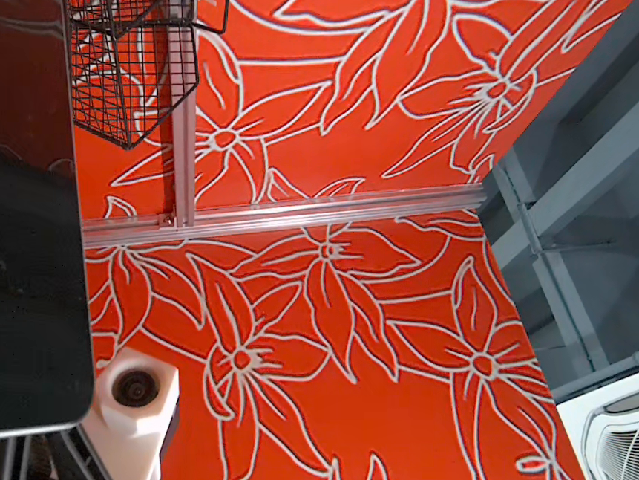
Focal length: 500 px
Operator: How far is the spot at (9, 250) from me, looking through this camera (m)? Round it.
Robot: The depth is 0.10 meters.
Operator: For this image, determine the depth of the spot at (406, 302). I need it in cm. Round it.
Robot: Roughly 89 centimeters from the viewpoint.
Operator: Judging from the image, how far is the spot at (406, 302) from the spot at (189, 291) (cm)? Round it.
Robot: roughly 36 centimeters
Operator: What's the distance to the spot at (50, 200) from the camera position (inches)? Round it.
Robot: Somewhere near 4 inches.
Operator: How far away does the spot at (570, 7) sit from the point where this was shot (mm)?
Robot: It's roughly 703 millimeters from the lens.
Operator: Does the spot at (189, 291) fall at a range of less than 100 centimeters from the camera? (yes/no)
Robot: yes
